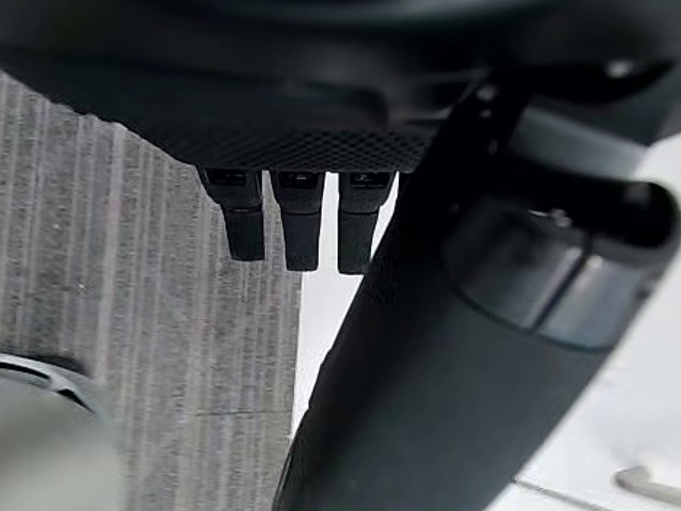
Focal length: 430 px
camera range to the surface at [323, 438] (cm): 6.5
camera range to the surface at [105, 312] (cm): 55.9
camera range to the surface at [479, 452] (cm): 6.0
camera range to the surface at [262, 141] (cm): 7.0
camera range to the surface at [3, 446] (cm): 17.9
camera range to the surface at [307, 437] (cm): 6.9
